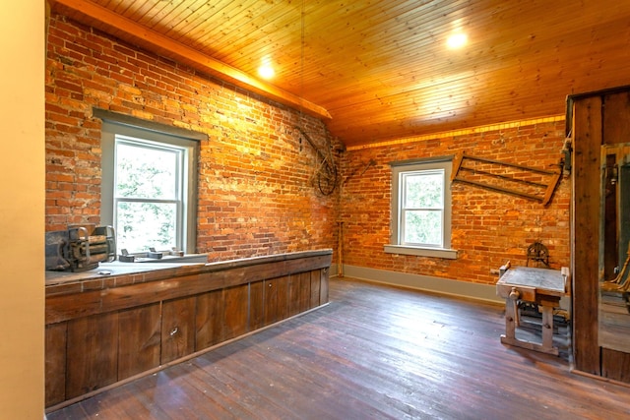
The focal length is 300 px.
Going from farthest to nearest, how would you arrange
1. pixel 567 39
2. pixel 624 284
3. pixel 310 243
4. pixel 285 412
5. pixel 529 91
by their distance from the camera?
1. pixel 310 243
2. pixel 529 91
3. pixel 567 39
4. pixel 624 284
5. pixel 285 412

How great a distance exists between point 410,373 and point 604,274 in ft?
5.63

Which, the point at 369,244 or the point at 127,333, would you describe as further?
the point at 369,244

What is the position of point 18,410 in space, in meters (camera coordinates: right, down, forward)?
(-0.99, 0.67, 0.99)

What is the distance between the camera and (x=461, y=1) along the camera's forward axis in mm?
2527

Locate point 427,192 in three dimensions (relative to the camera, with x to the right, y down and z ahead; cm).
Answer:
(199, -31, 526)

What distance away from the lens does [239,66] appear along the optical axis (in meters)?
3.81

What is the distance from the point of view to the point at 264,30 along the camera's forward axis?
3.05 m

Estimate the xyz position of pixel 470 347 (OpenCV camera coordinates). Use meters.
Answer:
(1.48, 1.31, 2.84)

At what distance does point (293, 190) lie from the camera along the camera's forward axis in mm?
5113

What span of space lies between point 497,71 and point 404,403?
3.70 metres

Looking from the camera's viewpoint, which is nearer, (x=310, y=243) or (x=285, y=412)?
(x=285, y=412)

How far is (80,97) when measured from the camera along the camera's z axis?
2.79 metres

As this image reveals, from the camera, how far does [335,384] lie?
85.6 inches

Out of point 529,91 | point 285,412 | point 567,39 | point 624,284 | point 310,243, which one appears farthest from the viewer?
point 310,243

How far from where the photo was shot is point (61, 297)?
1.85 m

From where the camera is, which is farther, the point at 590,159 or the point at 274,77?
the point at 274,77

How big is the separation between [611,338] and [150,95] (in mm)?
4779

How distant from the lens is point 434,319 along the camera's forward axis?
3605 mm

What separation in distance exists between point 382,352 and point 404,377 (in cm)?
42

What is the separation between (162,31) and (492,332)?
4.74 m

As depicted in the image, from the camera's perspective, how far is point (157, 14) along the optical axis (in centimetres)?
283

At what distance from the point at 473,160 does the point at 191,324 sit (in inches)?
178
